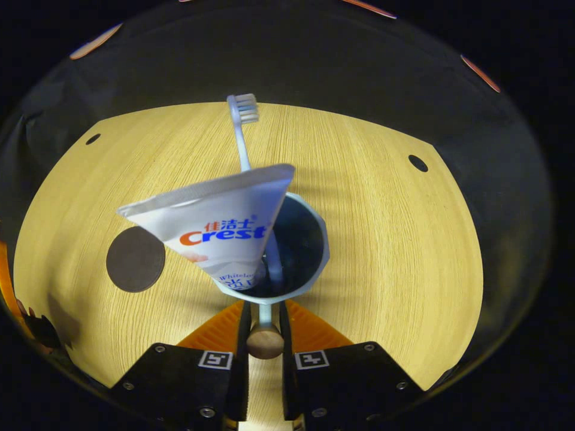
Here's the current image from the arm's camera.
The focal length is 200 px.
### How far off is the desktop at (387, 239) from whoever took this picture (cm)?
about 22.1 cm

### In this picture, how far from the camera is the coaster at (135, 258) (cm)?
about 16.0 cm

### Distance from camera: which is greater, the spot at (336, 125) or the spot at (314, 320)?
the spot at (336, 125)

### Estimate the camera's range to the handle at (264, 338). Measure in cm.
about 9.2 cm

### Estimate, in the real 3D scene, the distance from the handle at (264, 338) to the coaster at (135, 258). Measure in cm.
about 17.3 cm

